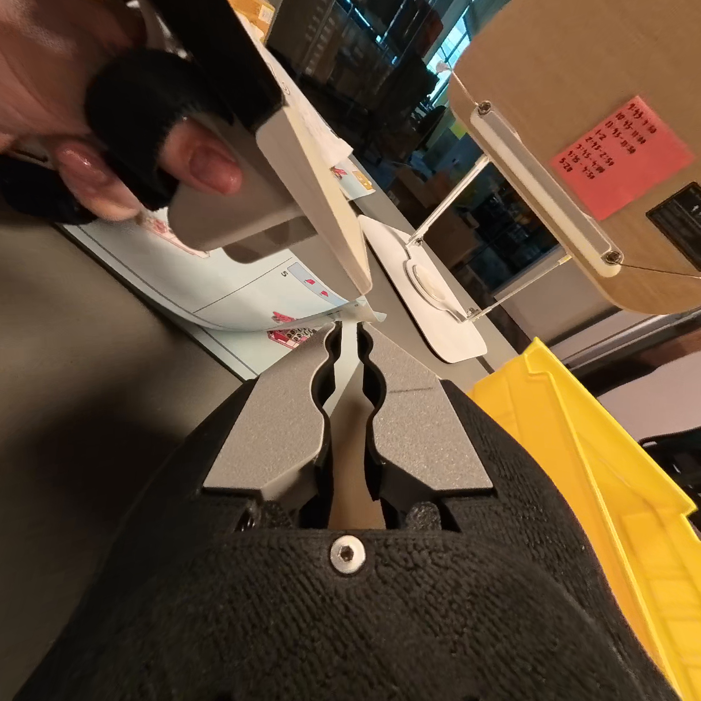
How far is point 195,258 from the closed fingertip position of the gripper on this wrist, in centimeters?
10.7

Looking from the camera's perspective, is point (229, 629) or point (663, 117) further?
point (663, 117)

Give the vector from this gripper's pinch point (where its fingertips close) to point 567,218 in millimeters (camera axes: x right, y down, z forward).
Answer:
(205, -110, 123)

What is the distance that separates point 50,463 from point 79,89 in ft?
0.391

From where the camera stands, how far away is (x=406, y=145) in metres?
3.929

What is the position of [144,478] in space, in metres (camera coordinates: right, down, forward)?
(-0.078, 0.048, 0.111)

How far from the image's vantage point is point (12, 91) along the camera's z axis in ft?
0.294

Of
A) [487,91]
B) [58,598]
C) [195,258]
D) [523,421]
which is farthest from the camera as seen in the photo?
[487,91]

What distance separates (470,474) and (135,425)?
12.5 cm

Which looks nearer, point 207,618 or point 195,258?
point 207,618

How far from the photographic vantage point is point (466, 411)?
84 mm

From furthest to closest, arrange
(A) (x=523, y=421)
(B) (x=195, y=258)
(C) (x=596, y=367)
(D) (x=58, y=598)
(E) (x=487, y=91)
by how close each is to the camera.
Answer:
(C) (x=596, y=367) → (E) (x=487, y=91) → (B) (x=195, y=258) → (A) (x=523, y=421) → (D) (x=58, y=598)

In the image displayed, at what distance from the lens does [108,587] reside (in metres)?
0.050

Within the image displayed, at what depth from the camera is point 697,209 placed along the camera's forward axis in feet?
0.836

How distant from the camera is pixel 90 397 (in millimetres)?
114

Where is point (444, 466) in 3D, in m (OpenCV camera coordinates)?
(0.022, 0.027, 0.069)

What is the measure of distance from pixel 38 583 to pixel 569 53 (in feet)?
1.628

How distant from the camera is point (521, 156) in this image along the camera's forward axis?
28.5 centimetres

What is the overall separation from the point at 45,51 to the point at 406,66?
3.902 metres

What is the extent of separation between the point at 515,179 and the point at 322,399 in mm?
328

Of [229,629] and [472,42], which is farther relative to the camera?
[472,42]

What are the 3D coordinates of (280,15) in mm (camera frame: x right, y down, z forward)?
(-657, -3133, 2748)

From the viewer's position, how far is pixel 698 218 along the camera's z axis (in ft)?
0.836

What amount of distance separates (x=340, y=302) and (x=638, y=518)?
309 mm

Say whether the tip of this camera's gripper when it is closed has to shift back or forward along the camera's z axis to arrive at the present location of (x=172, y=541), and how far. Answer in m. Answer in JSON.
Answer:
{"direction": "back", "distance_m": 0.098}

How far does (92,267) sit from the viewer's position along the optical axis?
0.140m

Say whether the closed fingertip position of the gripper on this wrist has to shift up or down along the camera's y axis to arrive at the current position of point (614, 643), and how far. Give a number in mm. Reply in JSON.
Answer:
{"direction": "down", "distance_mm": 57}
